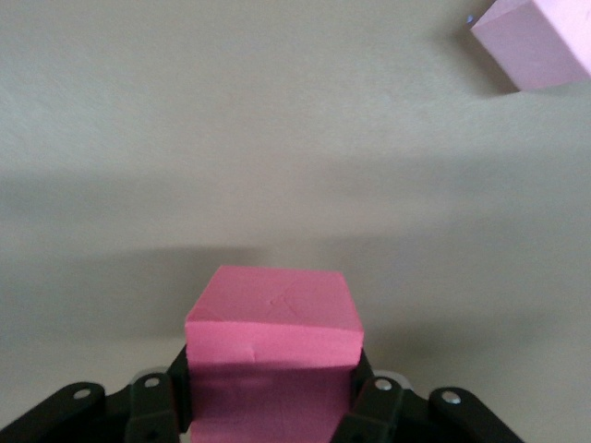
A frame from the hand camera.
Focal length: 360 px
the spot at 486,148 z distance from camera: 28 cm
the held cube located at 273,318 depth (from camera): 12 cm
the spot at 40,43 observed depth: 23 cm
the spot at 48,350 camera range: 27 cm
